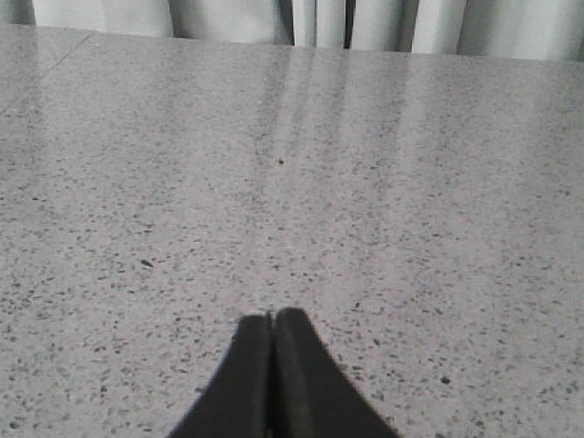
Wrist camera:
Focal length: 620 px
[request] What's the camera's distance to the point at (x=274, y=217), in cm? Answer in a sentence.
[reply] Along the camera's viewing axis, the point at (x=274, y=217) is 30.6 cm out.
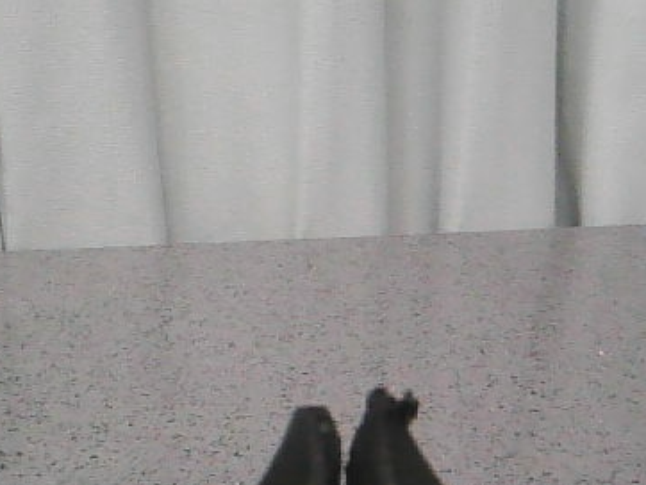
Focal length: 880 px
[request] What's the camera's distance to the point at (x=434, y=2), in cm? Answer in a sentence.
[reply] Along the camera's viewing axis, the point at (x=434, y=2) is 60.0 cm out.
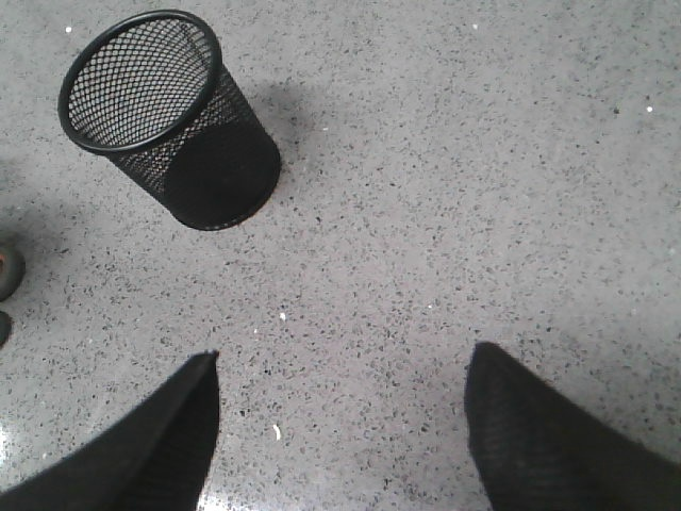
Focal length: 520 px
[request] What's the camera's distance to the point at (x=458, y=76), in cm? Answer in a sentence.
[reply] Along the camera's viewing axis, the point at (x=458, y=76) is 33.9 cm out.
